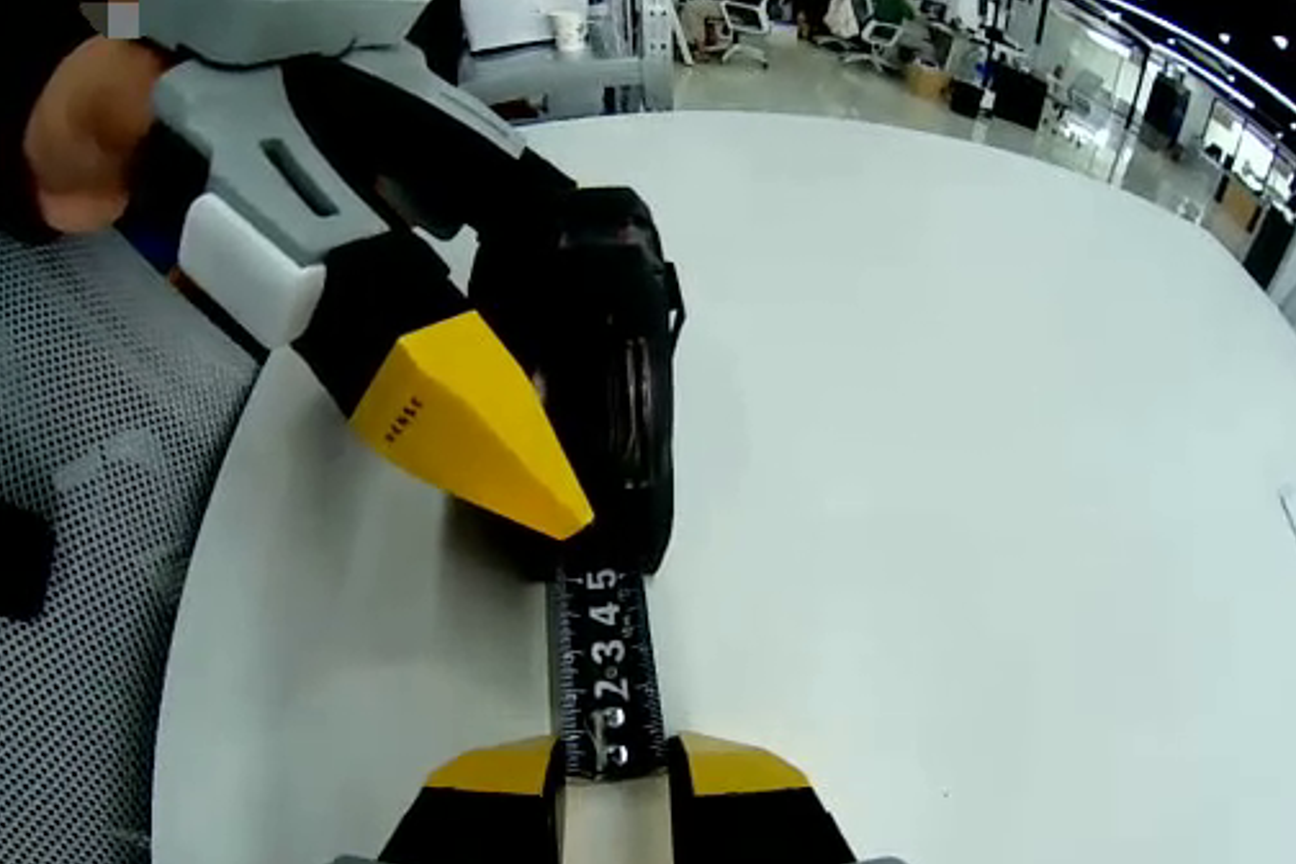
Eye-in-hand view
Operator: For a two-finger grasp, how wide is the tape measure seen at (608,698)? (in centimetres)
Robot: 2
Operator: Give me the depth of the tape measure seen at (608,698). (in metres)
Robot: 0.11
